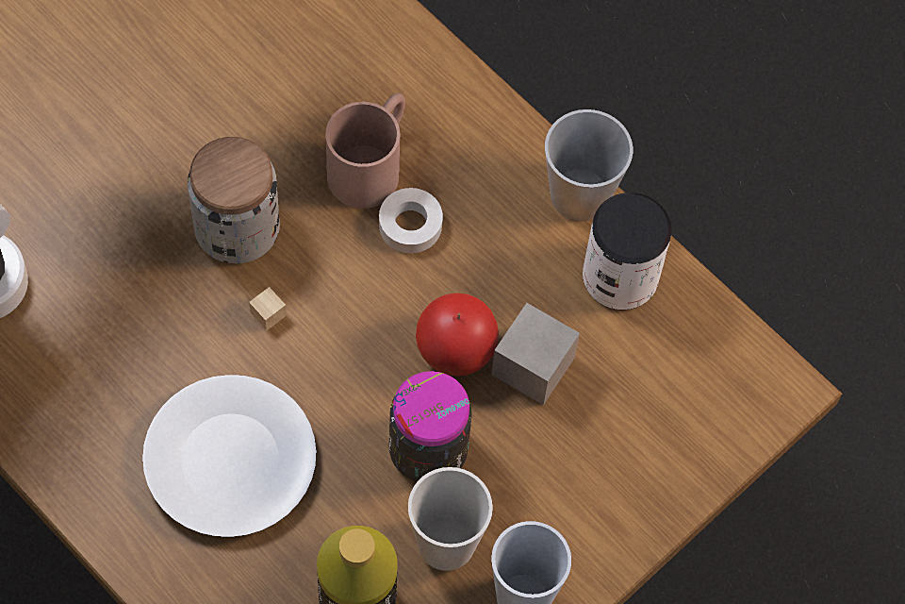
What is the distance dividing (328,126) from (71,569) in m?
0.795

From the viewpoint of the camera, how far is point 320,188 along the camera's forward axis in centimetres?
223.5

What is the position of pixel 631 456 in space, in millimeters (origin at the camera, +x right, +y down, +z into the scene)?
(167, 144, 2128)

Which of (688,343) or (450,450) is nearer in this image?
(450,450)

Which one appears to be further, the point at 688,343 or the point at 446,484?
the point at 688,343

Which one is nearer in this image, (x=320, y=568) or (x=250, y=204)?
(x=320, y=568)

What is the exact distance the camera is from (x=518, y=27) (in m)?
3.040

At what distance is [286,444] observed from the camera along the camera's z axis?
6.929ft

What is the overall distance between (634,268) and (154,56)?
55.1 centimetres

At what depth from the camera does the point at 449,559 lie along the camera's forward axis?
2027 millimetres

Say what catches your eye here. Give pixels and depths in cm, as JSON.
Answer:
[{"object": "bottle", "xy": [357, 567], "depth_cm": 192.6}, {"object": "cube", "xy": [534, 353], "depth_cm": 210.6}]

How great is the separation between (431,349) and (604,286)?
0.590ft

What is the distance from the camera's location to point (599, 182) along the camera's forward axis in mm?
2244

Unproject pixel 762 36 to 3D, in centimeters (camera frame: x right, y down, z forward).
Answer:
(41.5, -35.6, 304.8)

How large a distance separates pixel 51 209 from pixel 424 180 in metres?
0.366

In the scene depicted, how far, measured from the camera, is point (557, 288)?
2.199 meters

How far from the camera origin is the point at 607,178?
2.234 metres

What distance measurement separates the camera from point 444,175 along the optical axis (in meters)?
2.246
